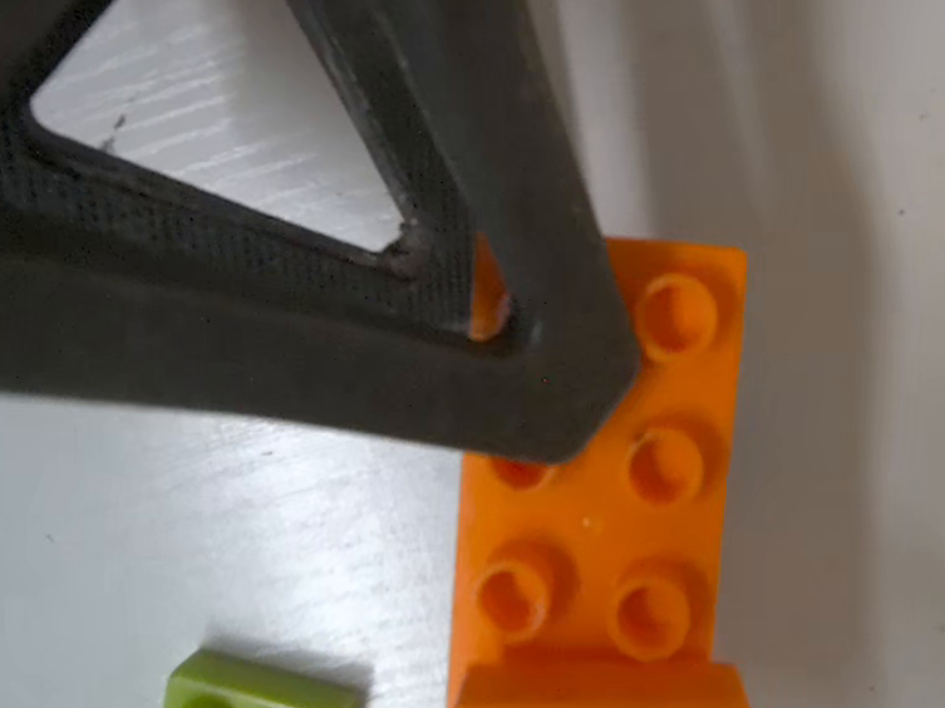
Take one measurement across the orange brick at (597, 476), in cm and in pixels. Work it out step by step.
Real span ≈ 3.0 cm
Opposite edges: (465, 464), (725, 489)
Span in the image = sqrt((725 - 465)^2 + (489 - 464)^2) = 261 px
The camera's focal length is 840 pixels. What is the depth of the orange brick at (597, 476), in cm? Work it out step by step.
Depth = focal length * real span / span in the image = 840 * 3.0 / 261 = 9.7 cm
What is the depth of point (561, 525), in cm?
9.6
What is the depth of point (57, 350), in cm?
5.7
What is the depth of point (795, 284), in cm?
14.5
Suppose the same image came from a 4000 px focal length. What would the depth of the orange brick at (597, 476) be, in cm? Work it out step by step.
Depth = focal length * real span / span in the image = 4000 * 3.0 / 261 = 46.0 cm
